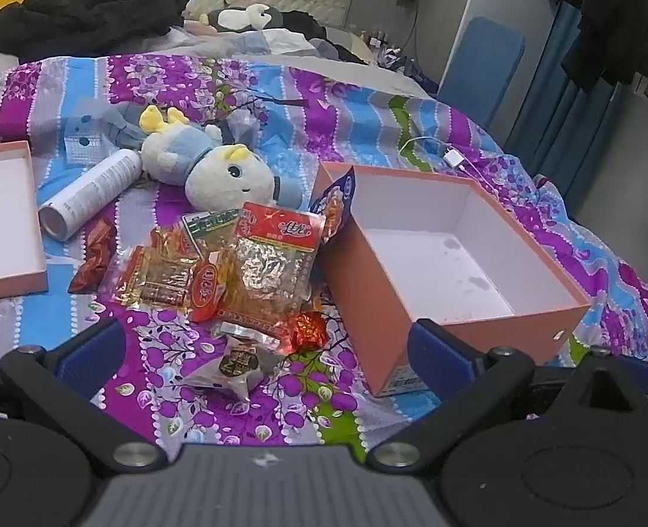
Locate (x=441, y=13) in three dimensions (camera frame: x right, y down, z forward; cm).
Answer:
(66.4, -128.9, 202.2)

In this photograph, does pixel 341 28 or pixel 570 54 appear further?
pixel 341 28

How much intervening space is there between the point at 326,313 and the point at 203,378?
200mm

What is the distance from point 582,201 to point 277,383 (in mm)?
2598

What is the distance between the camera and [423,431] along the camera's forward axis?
0.234 ft

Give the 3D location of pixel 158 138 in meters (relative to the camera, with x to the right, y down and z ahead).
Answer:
(-0.257, -0.193, 0.638)

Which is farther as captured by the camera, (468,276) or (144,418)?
(468,276)

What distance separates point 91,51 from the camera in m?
0.841

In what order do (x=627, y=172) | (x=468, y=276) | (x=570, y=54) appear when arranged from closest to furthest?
(x=468, y=276) → (x=570, y=54) → (x=627, y=172)

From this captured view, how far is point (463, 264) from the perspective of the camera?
0.762 metres

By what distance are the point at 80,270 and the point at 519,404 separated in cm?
52.5

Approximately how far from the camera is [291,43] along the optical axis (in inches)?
56.69

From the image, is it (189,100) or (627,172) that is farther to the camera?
(627,172)

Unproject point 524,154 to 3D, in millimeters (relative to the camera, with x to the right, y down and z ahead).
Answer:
(1301, -659, 2571)

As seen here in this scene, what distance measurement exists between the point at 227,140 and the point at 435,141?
599 mm

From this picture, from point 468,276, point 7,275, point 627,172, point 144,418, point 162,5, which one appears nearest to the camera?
point 144,418

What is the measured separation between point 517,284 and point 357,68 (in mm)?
1017

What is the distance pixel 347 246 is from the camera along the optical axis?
562 millimetres

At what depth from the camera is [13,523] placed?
38mm

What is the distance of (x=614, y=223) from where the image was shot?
2196mm

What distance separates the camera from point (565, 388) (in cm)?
8.1

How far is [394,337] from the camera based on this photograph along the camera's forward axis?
0.450 metres

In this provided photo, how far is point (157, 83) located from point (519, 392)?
86.1 cm
